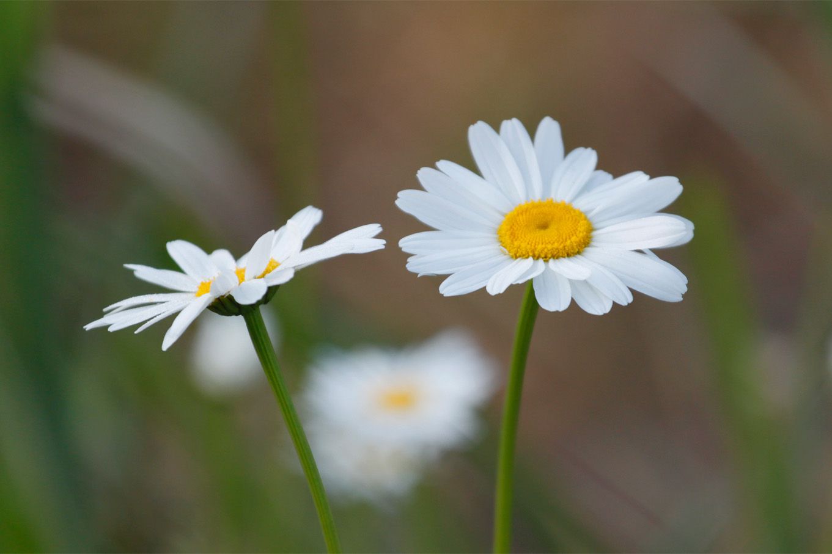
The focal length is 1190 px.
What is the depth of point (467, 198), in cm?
20.6
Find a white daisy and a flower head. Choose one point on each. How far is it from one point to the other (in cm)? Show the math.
White daisy: pixel (543, 222), depth ≈ 20.3 cm
Flower head: pixel (228, 276), depth ≈ 18.8 cm
Gap across the image ≈ 5.2 cm
Depth gap = 20.3 - 18.8 = 1.5 cm
Total distance = √(gap across the image² + depth gap²) = √(5.2² + 1.5²) = 5.4 cm
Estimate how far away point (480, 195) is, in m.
0.21
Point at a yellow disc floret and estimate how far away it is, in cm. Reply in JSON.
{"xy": [545, 230], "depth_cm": 20.1}
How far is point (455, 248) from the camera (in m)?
0.20
